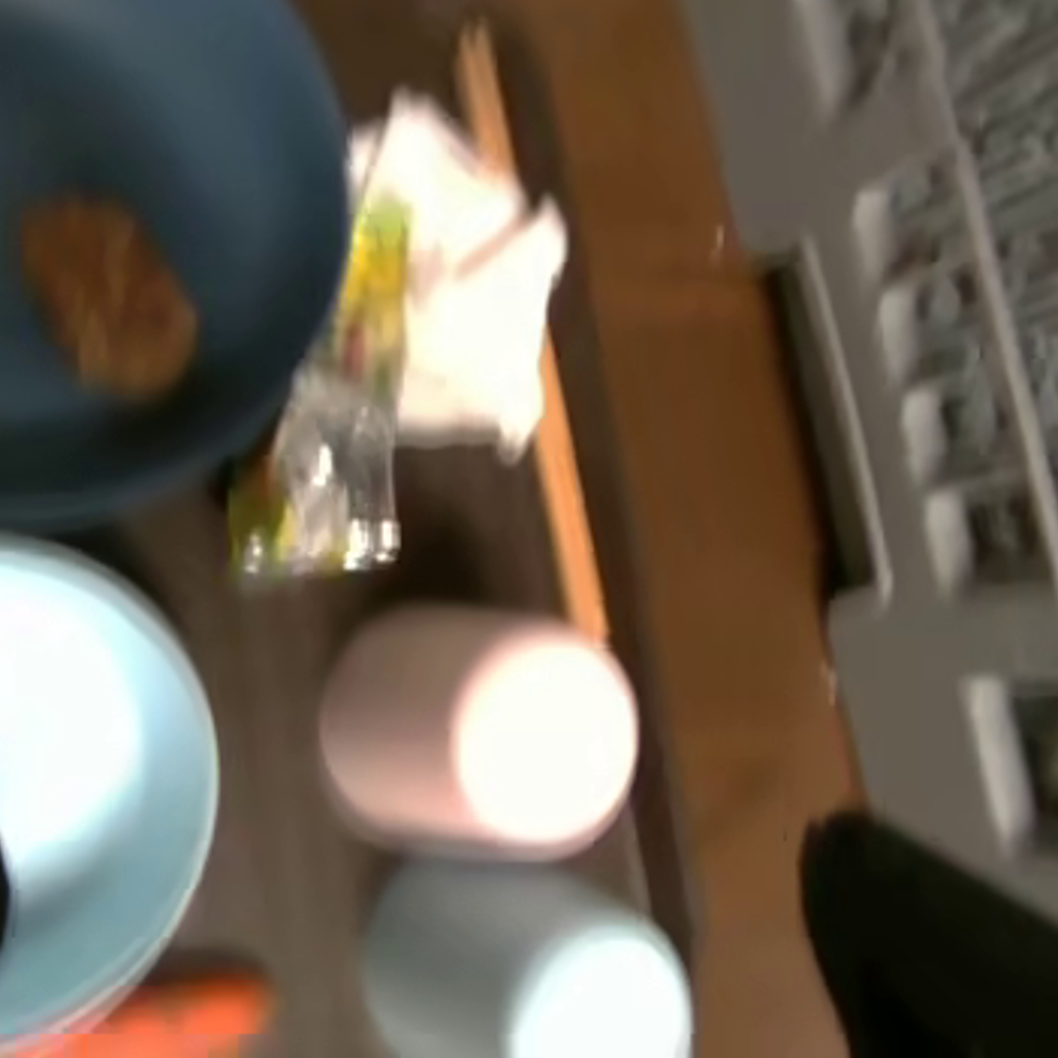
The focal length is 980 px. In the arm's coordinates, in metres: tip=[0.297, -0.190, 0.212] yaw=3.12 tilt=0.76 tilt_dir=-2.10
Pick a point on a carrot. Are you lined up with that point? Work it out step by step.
Carrot: pixel (176, 1011)
Where the gripper would land if lowered straight down: (104, 756)
Gap right in the image: about 0.025 m
Gap up in the image: about -0.069 m
Image right, in the arm's axes = (cos(yaw), sin(yaw)) = (cos(3.12), sin(3.12)) = (-1.000, 0.022)
Image up, in the arm's axes = (-sin(yaw), cos(yaw)) = (-0.022, -1.000)
Move = gap right * image right + gap up * image up = 0.025 * (-1.000, 0.022) + (-0.069) * (-0.022, -1.000) = (-0.023, 0.070) m
Goal = tip + move = (0.297, -0.190) + (-0.023, 0.070) = (0.274, -0.120) m
Length of the move = sqrt((-0.023)^2 + 0.070^2) = 0.074 m
Lined up (within 0.02 m)? 0.074 >= 0.02, so no
